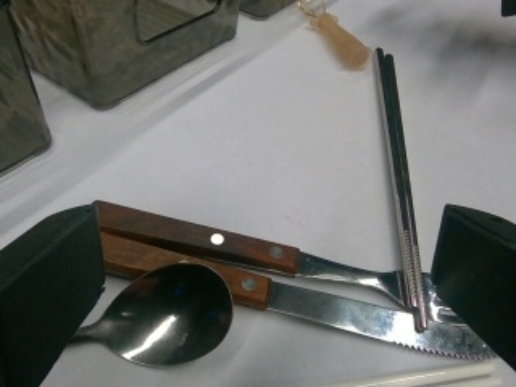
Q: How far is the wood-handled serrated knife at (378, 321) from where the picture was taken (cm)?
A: 14
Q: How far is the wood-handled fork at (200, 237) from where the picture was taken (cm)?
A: 16
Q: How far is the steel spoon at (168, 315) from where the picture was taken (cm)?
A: 13
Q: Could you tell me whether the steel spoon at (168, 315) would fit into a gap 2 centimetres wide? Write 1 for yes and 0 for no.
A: 0
